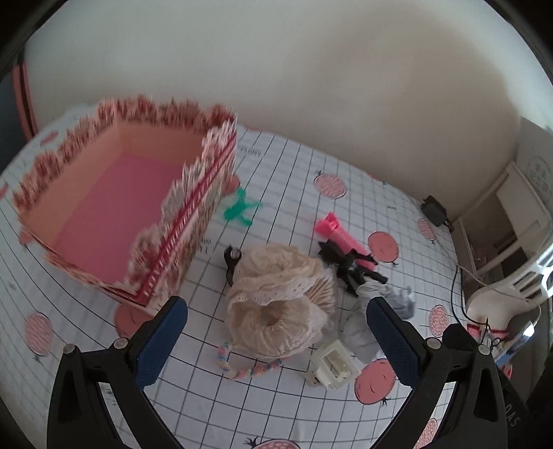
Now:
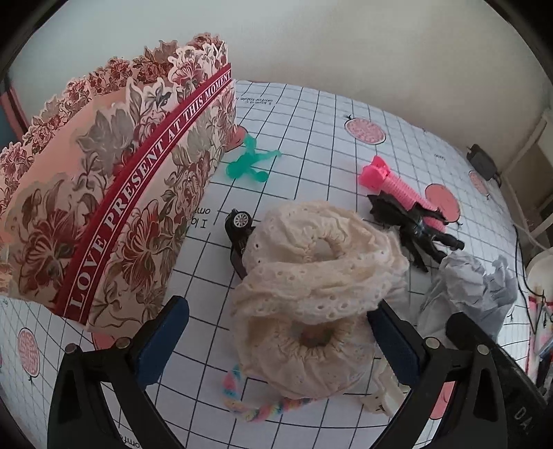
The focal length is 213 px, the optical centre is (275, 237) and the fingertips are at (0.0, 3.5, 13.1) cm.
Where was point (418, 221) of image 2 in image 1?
[352, 262]
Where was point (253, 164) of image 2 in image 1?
[242, 211]
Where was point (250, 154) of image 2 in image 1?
[241, 203]
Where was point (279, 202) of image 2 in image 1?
[255, 242]
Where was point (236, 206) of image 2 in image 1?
[230, 242]
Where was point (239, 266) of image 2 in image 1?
[231, 281]
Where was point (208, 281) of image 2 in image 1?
[208, 289]
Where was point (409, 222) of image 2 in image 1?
[345, 262]
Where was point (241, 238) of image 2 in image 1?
[233, 264]
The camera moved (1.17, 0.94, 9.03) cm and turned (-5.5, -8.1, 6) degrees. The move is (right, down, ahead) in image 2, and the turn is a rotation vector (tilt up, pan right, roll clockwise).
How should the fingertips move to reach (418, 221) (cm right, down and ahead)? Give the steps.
Same point in image 1: (352, 262)
Lens distortion: too large to triangulate
Depth ≈ 14.8 cm
Right of the camera ≈ 11.9 cm
Down from the camera ≈ -1.3 cm
From the fingertips = (right, down, depth) - fingertips = (11.9, -1.3, 14.8) - (0.0, 3.5, 13.1) = (11.9, -4.8, 1.7) cm
Would closing now pinch that exact spot? no
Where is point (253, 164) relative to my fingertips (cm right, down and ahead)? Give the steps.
Same point in image 1: (242, 211)
Lens distortion: too large to triangulate
Depth ≈ 20.0 cm
Right of the camera ≈ -2.2 cm
Down from the camera ≈ -7.1 cm
From the fingertips = (right, down, depth) - fingertips = (-2.2, -7.1, 20.0) - (0.0, 3.5, 13.1) = (-2.2, -10.6, 6.9) cm
Would closing now pinch that exact spot? no
